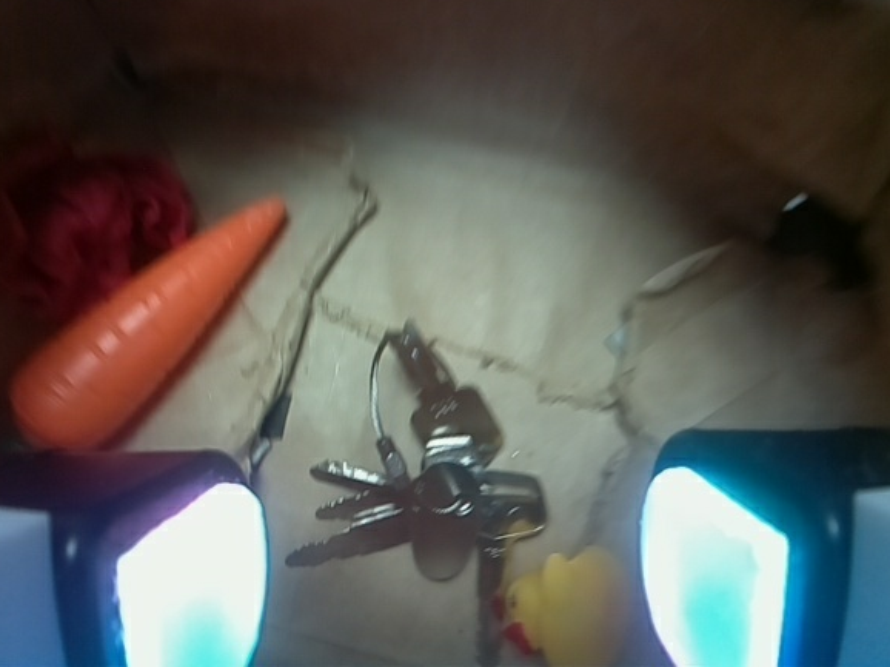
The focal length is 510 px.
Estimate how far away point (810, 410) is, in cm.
15.0
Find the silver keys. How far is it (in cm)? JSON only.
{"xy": [428, 492], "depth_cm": 14.4}
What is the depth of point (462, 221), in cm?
17.4
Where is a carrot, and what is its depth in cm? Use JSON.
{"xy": [143, 338], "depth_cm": 13.6}
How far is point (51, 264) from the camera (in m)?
0.129
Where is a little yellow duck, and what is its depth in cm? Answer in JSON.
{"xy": [568, 612], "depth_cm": 12.5}
